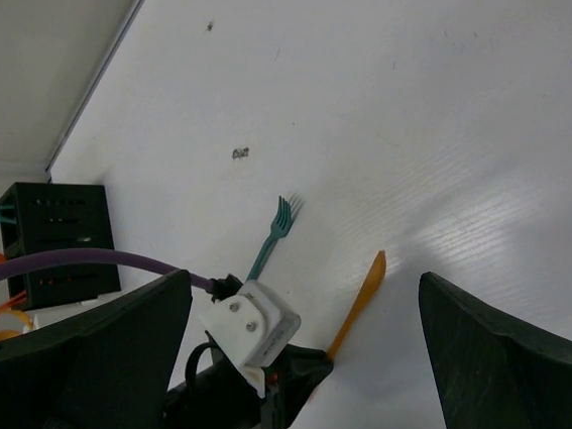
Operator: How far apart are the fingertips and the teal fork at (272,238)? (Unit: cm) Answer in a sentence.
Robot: The Euclidean distance from the gripper fingertips to the teal fork at (272,238) is 28.1 cm.
